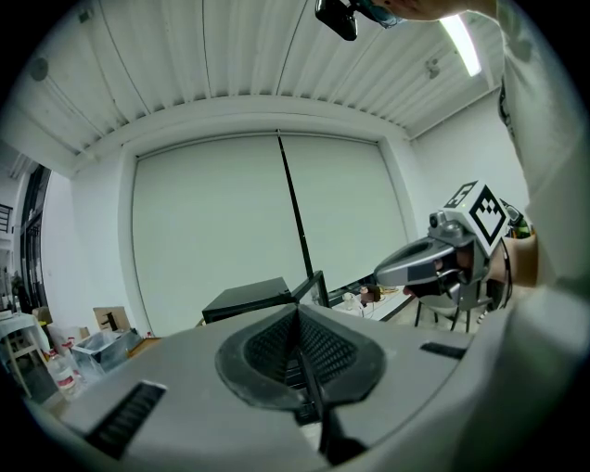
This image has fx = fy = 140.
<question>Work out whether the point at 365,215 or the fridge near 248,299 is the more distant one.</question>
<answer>point at 365,215</answer>
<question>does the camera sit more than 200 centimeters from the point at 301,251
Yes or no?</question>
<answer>no</answer>
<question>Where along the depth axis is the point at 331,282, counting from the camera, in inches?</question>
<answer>59.0</answer>
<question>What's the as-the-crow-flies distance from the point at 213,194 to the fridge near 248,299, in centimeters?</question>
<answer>114.7</answer>
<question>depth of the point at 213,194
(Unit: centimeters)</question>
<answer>126.1</answer>
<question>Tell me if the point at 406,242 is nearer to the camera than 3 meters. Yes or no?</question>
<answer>yes</answer>
